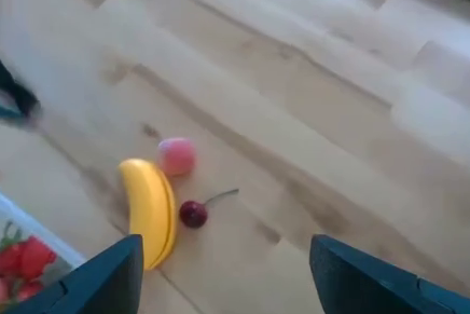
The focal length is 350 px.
Input: To push the banana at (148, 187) away from the gripper, which side of it should your hand go on, left or right, as seen from the camera?
A. right B. left
Output: A. right
Input: If the banana were nudged toward the picture's centre line, which way would it travel, right or left?
A. right B. left
Output: A. right
Input: If you slide a card upward over the picture from the bottom, which of the pink fruit at (177, 148) or the cherry at (194, 214) disappears later?
A. the pink fruit B. the cherry
Output: A. the pink fruit
